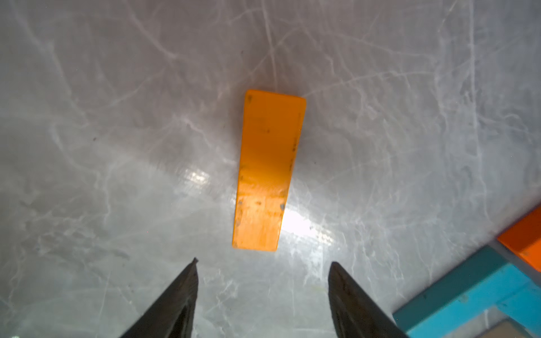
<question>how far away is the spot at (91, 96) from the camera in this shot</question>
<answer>9.8 cm.</answer>
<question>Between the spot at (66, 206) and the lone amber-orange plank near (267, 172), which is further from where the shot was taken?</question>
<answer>The spot at (66, 206).</answer>
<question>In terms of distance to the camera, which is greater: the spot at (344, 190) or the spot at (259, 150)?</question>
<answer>The spot at (344, 190).</answer>
